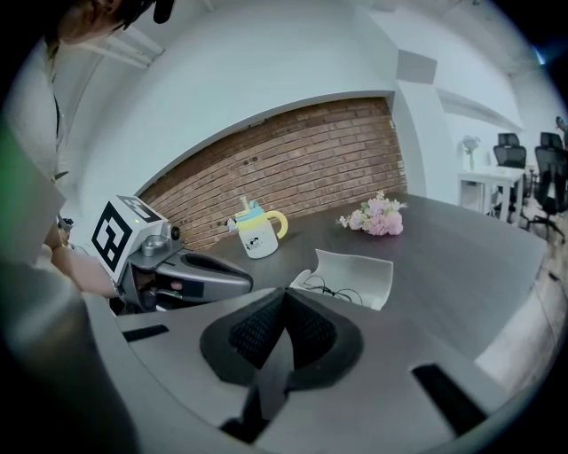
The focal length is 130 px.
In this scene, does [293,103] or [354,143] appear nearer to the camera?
[293,103]

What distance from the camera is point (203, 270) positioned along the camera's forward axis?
0.423 feet

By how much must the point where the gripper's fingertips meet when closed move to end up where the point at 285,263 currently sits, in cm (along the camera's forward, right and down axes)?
(26.6, 0.8, 5.9)

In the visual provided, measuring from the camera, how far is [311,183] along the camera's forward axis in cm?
87.6

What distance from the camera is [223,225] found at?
1023 millimetres

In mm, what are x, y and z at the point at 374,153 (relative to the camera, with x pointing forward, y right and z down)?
(771, 619, -491)

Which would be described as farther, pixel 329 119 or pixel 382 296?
pixel 329 119

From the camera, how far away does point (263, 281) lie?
32.2 cm

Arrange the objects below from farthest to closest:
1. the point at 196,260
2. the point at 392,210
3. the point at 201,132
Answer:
the point at 201,132 > the point at 392,210 > the point at 196,260

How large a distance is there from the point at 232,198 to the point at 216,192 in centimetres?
14.1

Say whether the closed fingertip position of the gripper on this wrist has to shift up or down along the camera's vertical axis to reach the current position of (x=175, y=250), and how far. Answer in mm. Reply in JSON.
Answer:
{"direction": "up", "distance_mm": 19}

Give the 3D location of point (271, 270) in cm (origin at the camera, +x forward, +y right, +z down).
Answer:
(36.3, -3.9, 12.8)

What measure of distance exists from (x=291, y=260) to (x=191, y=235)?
3.702 ft

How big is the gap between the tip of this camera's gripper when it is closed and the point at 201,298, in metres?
0.084

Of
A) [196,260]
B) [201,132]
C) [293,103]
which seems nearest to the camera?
[196,260]

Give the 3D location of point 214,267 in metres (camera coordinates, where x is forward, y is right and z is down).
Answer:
(0.171, -0.099, 0.060)

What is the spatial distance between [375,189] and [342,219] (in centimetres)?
63.7

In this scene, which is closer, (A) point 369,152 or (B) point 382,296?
(B) point 382,296

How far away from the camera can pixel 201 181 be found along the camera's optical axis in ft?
3.056

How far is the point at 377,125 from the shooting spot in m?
0.705

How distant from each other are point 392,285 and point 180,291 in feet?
1.012

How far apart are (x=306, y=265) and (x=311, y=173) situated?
0.698 meters

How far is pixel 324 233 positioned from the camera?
1.567 feet

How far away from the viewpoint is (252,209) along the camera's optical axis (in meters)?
0.429

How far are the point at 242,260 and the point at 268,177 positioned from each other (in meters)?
0.615

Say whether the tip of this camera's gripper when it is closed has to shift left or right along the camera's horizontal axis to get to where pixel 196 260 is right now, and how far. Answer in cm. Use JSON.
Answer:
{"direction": "left", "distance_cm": 11.2}

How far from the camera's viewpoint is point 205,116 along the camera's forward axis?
0.669 metres
